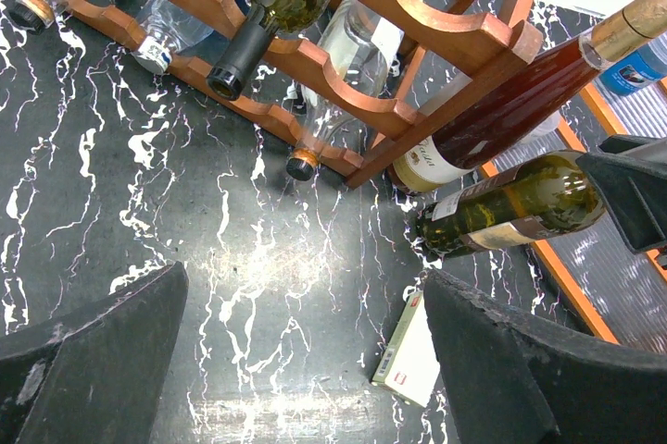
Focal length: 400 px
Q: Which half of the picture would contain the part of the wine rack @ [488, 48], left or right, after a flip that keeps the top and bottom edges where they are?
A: Left.
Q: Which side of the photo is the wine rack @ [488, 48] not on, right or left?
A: Left.
